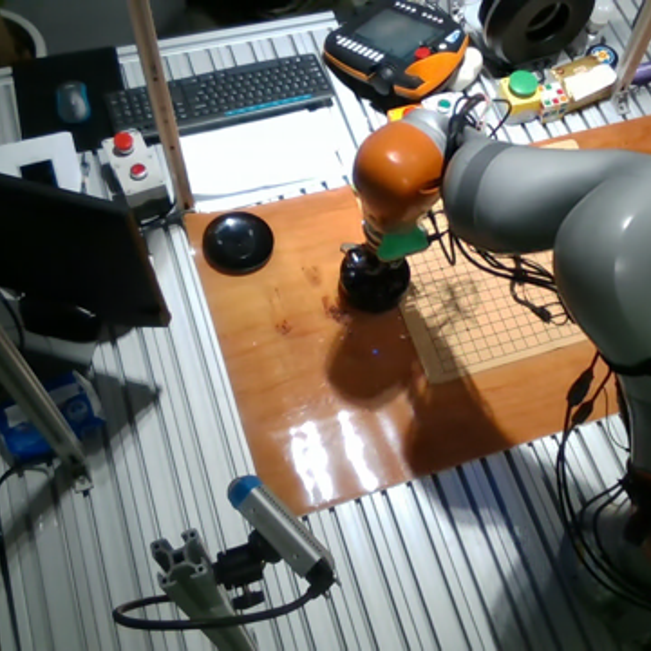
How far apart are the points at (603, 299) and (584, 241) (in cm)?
6.0
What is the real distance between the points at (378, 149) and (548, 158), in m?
0.241
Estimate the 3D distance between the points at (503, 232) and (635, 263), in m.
0.196
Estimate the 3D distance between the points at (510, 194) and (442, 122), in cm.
23.7
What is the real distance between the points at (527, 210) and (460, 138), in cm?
20.9
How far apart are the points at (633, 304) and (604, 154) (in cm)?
20.3
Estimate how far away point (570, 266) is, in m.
0.818
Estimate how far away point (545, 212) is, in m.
0.931
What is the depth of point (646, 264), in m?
0.793
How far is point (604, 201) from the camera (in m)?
0.826
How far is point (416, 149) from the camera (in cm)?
107.6
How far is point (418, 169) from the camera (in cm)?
106.9
